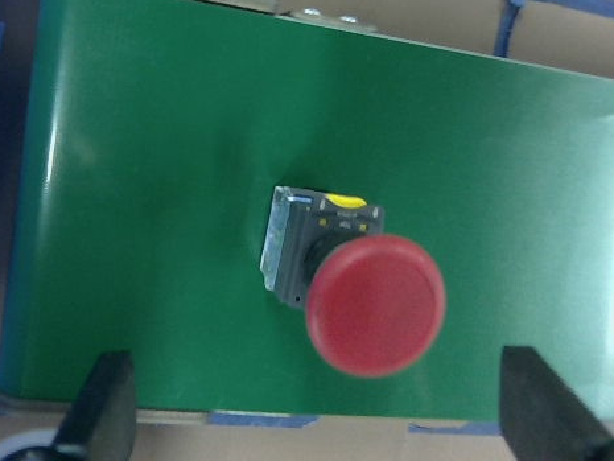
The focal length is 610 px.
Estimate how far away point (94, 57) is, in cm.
20.5
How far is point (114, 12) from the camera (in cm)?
20.4
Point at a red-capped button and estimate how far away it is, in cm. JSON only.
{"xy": [376, 295], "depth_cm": 17.7}
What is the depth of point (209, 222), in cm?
22.0
